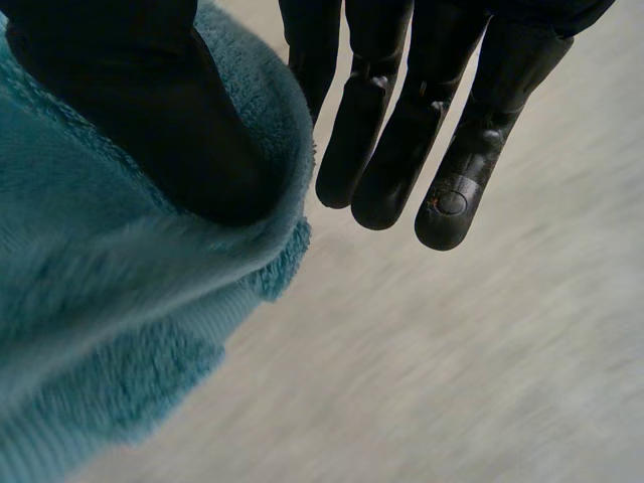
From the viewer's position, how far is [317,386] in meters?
0.555

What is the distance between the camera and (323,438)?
0.548 metres

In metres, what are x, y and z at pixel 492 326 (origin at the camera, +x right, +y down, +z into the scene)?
(0.254, 0.129, 0.576)

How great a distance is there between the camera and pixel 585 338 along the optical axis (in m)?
0.569

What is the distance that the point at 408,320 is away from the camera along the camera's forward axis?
573 mm

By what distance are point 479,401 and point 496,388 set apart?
0.031 metres

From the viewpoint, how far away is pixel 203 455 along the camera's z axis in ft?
1.746

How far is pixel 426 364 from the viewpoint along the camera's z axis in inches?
22.42

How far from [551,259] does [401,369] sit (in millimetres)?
274

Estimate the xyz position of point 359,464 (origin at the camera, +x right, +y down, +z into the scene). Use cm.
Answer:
(5.8, 31.5, 54.9)

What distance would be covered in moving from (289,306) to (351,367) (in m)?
0.124

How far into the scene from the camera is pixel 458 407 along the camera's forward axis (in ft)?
1.861

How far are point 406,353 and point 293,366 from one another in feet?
0.532

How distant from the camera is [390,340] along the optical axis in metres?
0.569
